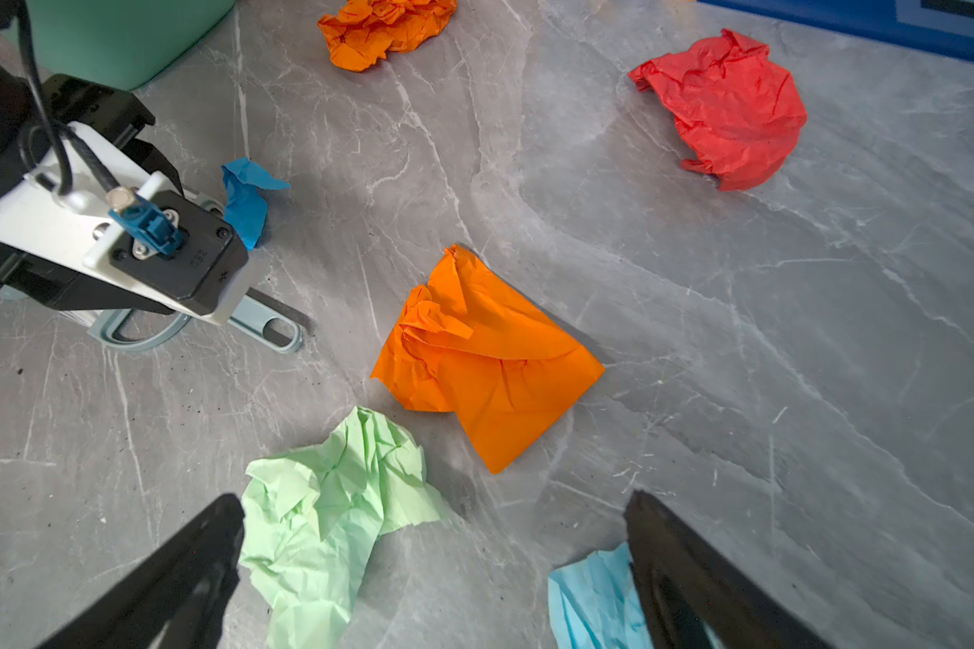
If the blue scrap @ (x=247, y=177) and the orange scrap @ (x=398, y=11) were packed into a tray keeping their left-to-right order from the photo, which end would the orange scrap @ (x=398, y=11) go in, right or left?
right
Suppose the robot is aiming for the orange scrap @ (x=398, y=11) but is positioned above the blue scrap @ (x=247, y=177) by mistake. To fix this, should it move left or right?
right
